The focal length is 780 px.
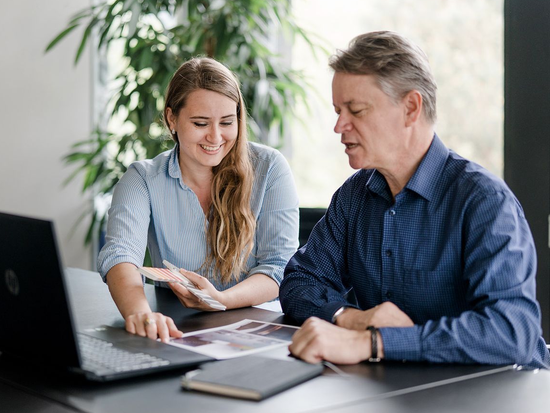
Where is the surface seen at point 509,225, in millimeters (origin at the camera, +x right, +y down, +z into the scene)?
(460, 37, 1544)

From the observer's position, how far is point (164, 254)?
2.25 metres

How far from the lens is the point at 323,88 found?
13.3 ft

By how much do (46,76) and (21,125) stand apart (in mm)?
308

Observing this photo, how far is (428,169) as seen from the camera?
1.70 meters

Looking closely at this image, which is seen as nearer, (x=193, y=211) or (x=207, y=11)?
(x=193, y=211)

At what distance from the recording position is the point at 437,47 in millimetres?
3348

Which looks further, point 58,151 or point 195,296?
point 58,151

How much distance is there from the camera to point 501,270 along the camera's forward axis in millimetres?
1493

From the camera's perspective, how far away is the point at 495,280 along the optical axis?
149 cm

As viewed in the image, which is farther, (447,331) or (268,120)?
(268,120)

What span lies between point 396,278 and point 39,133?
3.03 metres

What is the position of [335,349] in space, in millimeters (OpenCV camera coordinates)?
(106, 251, 1389)

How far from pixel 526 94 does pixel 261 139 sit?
1.47 meters

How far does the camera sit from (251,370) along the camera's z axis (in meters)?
1.30

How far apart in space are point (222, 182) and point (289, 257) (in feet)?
0.95

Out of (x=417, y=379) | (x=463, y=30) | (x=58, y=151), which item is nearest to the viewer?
(x=417, y=379)

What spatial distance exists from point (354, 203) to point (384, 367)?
556mm

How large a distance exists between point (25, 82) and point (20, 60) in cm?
12

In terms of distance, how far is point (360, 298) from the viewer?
1.83 metres

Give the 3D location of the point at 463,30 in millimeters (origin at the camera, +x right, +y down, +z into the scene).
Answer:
(776, -722, 3225)

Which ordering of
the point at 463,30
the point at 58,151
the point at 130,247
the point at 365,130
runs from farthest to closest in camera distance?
the point at 58,151 → the point at 463,30 → the point at 130,247 → the point at 365,130

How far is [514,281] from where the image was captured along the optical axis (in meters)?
1.49
